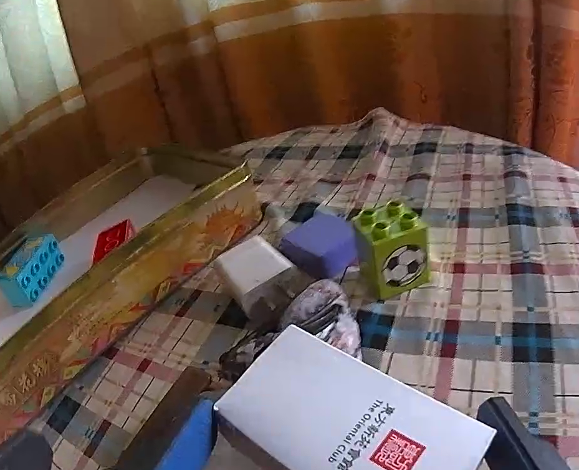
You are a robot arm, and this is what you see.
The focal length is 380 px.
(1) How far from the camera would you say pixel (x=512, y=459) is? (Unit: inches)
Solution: 2.8 in.
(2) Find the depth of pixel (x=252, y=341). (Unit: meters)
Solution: 0.162 m.
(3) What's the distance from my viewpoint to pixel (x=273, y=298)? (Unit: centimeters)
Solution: 21.5 cm.
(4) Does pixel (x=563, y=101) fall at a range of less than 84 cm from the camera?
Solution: Yes.
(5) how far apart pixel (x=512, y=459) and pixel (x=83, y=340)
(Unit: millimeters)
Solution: 236 mm.
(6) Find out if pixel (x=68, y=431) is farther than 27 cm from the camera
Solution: No.
